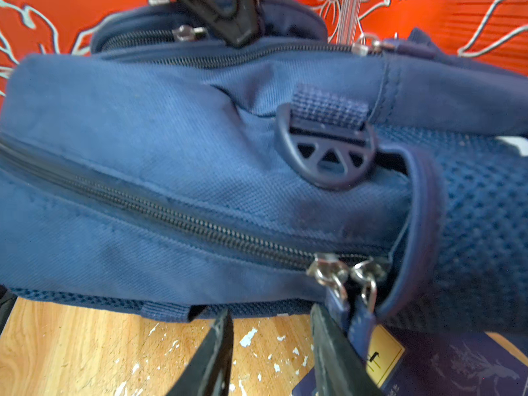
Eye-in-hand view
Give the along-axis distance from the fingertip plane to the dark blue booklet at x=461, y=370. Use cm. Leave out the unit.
4.5
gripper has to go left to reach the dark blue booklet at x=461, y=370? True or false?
False.
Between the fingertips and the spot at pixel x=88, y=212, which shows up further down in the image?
The fingertips.
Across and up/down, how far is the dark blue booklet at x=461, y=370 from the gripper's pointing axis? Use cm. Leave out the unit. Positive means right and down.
16.8, 13.4
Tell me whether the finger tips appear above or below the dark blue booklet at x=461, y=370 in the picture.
Above.
